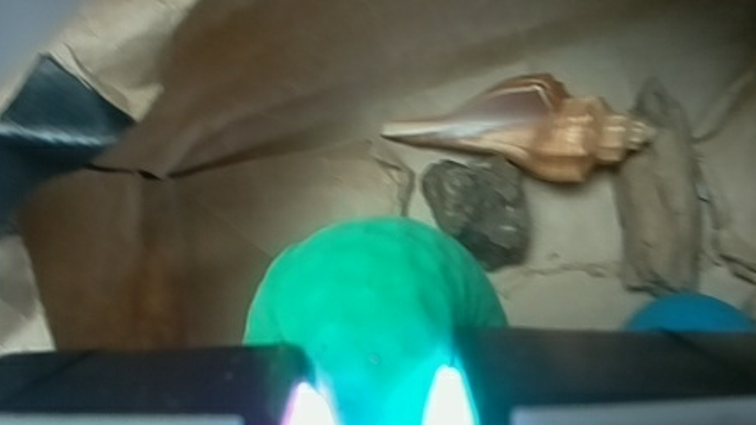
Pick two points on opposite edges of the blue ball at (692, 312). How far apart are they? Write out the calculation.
True size ≈ 2.7 cm
Endpoints: (638, 311), (745, 313)
Size in the image = √((745 − 638)² + (313 − 311)²) = 107 px
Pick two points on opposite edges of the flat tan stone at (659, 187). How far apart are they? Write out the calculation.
True size ≈ 2.5 cm
Endpoints: (616, 192), (702, 183)
Size in the image = √((702 − 616)² + (192 − 183)²) = 86 px
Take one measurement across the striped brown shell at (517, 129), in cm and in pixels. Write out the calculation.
True size ≈ 2.6 cm
Endpoints: (509, 161), (532, 76)
Size in the image = √((532 − 509)² + (161 − 76)²) = 88 px
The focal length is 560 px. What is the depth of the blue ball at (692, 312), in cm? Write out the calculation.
Distance = focal length × true size ÷ size in the image = 560 × 2.7 ÷ 107 = 14.1 cm
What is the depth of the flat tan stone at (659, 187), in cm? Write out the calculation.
Distance = focal length × true size ÷ size in the image = 560 × 2.5 ÷ 86 = 16.3 cm
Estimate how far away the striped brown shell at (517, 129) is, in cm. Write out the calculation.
Distance = focal length × true size ÷ size in the image = 560 × 2.6 ÷ 88 = 16.5 cm
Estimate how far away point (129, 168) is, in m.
0.191
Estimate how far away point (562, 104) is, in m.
0.161
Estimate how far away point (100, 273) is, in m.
0.154
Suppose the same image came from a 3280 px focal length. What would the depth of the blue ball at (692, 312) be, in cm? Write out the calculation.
Distance = focal length × true size ÷ size in the image = 3280 × 2.7 ÷ 107 = 82.8 cm
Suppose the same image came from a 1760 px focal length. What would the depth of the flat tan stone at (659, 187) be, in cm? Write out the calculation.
Distance = focal length × true size ÷ size in the image = 1760 × 2.5 ÷ 86 = 51.2 cm
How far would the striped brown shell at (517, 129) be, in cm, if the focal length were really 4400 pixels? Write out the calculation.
Distance = focal length × true size ÷ size in the image = 4400 × 2.6 ÷ 88 = 130.0 cm
